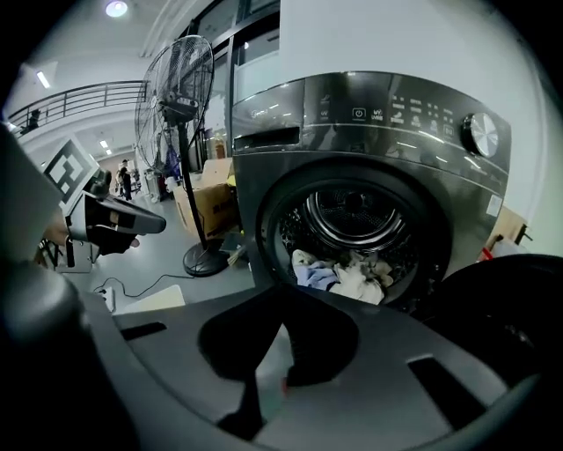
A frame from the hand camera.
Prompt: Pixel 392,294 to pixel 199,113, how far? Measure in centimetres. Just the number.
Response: 297.8

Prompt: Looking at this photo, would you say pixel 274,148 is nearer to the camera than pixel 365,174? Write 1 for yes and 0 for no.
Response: 0

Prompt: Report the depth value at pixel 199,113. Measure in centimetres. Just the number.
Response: 165.5

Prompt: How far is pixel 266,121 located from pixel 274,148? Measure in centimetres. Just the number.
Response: 5.9

